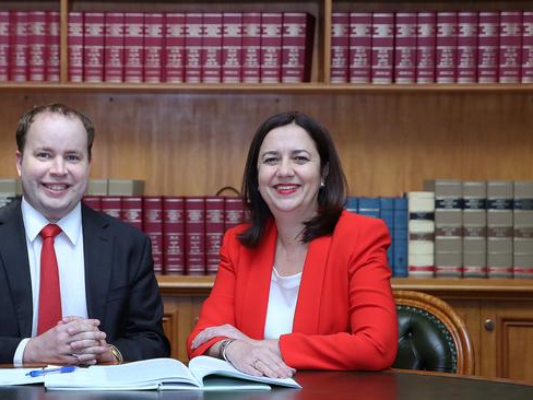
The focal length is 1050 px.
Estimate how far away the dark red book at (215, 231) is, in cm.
384.6
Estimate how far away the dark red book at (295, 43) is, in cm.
380.7
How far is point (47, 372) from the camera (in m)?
2.04
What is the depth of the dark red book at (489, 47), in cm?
377.3
